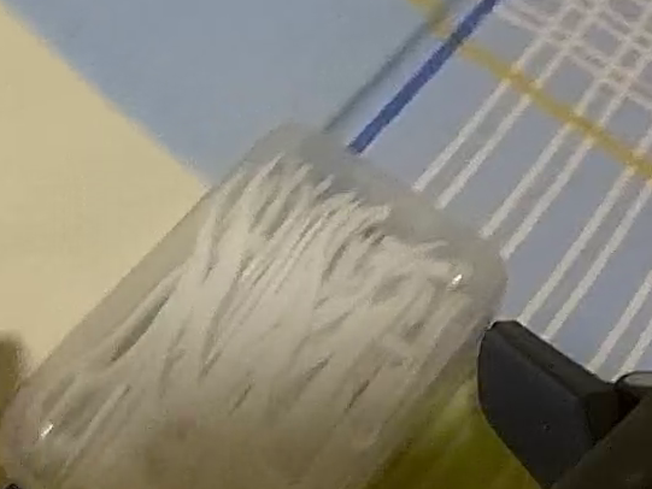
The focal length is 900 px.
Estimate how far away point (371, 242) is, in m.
0.161
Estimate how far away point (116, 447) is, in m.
0.139
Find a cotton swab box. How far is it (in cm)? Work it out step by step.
Position in the image: (256, 349)
Opposite edges: (139, 265), (376, 475)
Apparent size = √((376 − 139)² + (475 − 265)²) = 317 px
True size ≈ 5.5 cm
Depth = focal length × true size / apparent size = 900 × 5.5 / 317 = 15.6 cm
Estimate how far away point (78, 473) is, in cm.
13.6
